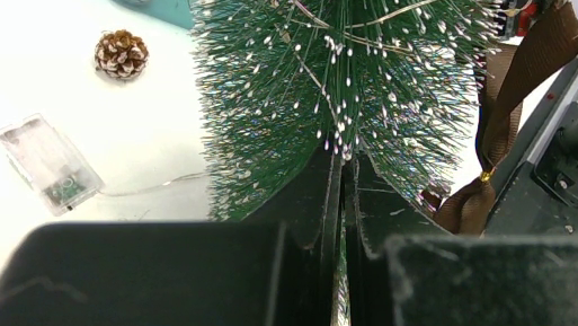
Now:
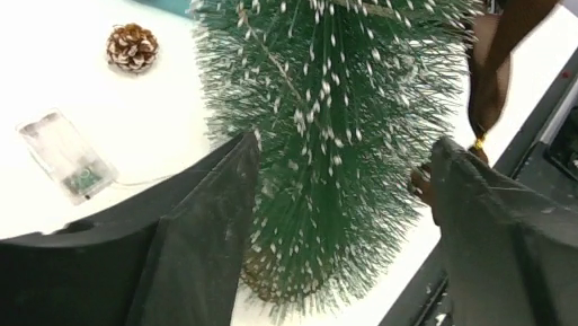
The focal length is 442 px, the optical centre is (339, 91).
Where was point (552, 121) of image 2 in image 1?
[538, 141]
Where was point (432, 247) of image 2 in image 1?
hidden
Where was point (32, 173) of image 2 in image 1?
[10, 181]
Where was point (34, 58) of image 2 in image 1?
[18, 61]
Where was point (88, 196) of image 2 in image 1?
[70, 207]
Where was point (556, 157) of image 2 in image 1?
[542, 177]
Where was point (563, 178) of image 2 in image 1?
[549, 199]
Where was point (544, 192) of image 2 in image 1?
[529, 214]
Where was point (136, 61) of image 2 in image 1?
[126, 68]
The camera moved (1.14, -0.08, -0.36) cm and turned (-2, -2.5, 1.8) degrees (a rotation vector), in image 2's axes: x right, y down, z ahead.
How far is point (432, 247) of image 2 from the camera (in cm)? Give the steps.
Match in image 1: hidden, so can't triangulate
Depth by eye: about 40.6 cm
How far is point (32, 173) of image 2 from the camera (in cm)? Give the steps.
Match in image 1: (10, 181)
Lens distortion: small
With the camera's turn undone = (10, 181) rotated by (2, 2.5, -1.8) degrees = (44, 172)
Parallax in x = 44 - 32 = 12 px
Pixels from centre = 44 - 339 = -295 px
Depth = (focal length * move right - pixels from centre * move ahead) / parallax = (442 * 1.14 - (-295) * (-0.36)) / 12 = (503.88 - 106.2) / 12 = 397.68 / 12 = 33.1 cm
